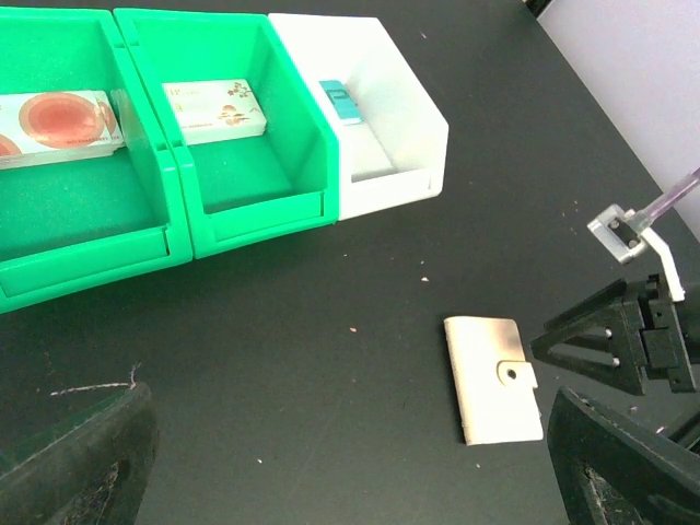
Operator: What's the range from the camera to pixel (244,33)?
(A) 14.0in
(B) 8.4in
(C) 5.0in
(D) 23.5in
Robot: A
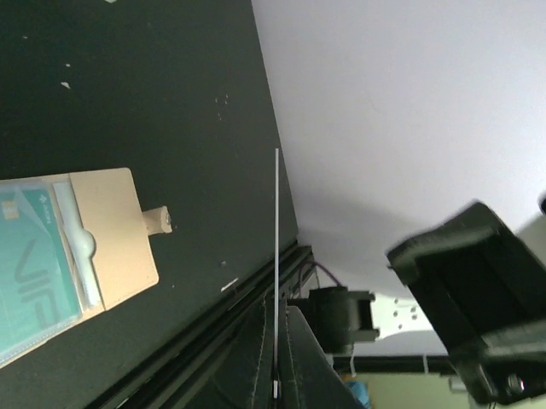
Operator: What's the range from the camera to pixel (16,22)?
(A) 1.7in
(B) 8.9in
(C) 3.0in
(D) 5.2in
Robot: B
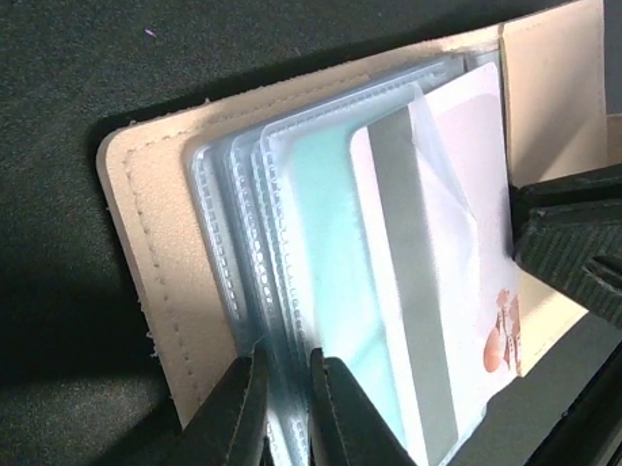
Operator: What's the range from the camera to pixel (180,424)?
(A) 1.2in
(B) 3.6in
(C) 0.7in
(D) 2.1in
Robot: B
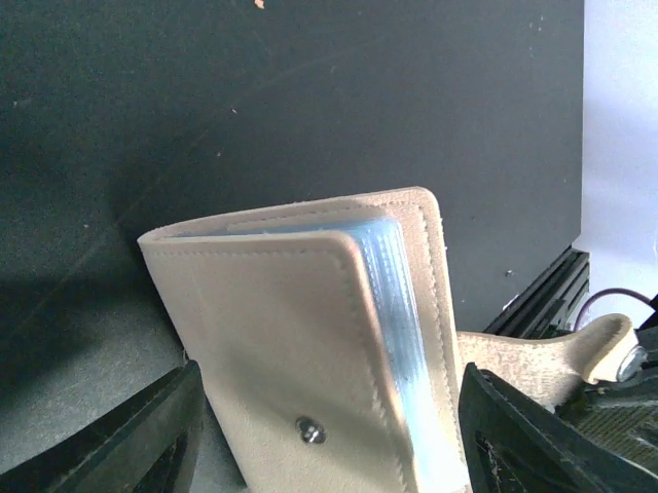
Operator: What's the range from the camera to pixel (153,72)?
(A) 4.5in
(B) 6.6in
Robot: A
